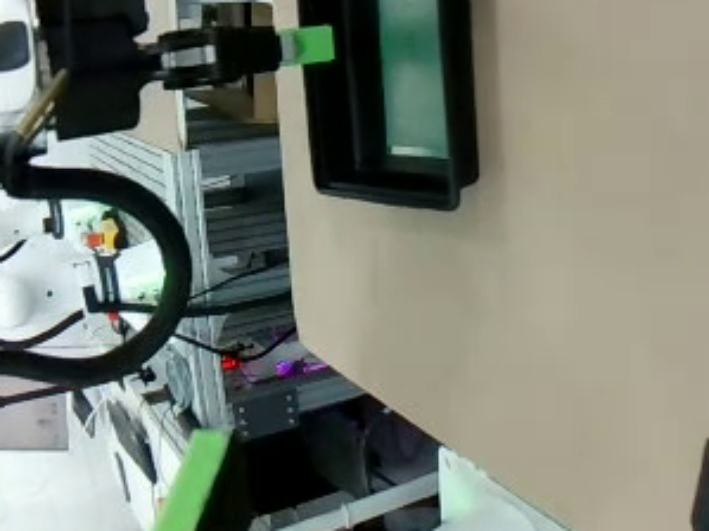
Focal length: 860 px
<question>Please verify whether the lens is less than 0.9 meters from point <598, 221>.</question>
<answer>yep</answer>
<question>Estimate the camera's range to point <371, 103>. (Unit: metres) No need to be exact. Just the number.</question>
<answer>0.5</answer>
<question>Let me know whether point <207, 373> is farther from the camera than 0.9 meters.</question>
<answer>yep</answer>
